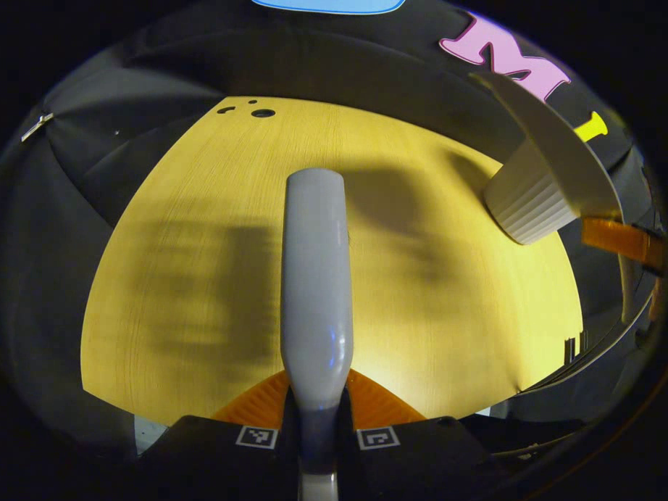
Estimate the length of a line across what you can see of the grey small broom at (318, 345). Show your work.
Actual size ≈ 3.4 cm
Edge pixels: (281, 345), (353, 345)
Size in pixels = 353 − 281 = 72 px
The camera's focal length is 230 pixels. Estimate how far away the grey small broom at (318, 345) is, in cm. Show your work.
Distance = focal length × actual size ÷ size in pixels = 230 × 3.4 ÷ 72 = 10.9 cm
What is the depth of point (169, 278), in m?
0.225
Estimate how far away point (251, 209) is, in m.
0.283
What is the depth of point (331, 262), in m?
0.112
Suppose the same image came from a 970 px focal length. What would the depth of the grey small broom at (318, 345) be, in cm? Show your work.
Distance = focal length × actual size ÷ size in pixels = 970 × 3.4 ÷ 72 = 45.8 cm
